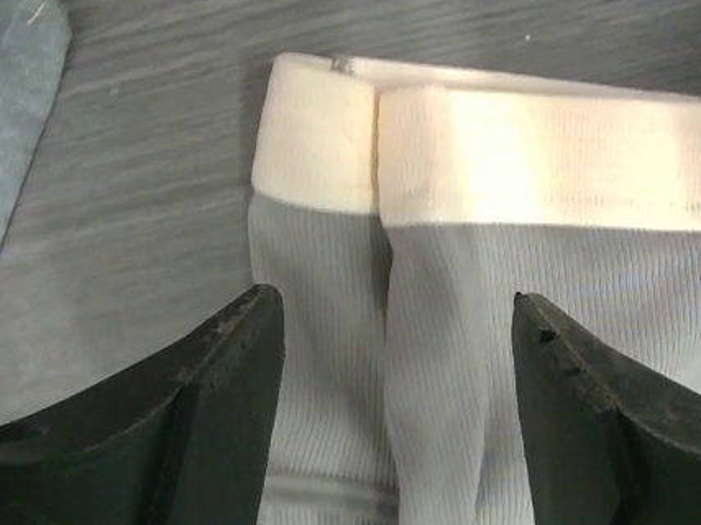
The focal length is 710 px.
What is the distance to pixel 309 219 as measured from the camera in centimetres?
18.5

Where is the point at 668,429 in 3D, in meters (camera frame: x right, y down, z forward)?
(0.033, 0.017, 0.072)

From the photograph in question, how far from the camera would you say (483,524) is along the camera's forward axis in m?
0.184

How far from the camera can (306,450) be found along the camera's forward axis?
0.205 m

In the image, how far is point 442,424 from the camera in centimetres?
18.0

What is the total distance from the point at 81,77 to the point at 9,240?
0.046m

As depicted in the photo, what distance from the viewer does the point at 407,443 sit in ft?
0.590

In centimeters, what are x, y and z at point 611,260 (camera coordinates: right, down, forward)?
(7.1, -0.1, 18.7)

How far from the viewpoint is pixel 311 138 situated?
0.177 m

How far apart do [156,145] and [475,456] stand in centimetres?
11.5

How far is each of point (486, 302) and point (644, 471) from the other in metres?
0.121

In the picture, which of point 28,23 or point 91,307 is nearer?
point 28,23

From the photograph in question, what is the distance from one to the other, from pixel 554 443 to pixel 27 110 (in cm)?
15.1

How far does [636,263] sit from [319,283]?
0.283 ft

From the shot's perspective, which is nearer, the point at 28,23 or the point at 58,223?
the point at 28,23

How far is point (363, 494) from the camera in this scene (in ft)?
0.683

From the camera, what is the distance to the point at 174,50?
0.185 m

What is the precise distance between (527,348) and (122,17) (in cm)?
13.3

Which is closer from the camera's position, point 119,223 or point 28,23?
point 28,23

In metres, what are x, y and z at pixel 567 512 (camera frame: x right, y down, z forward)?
(0.030, 0.034, 0.097)

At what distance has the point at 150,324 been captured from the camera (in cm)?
19.6
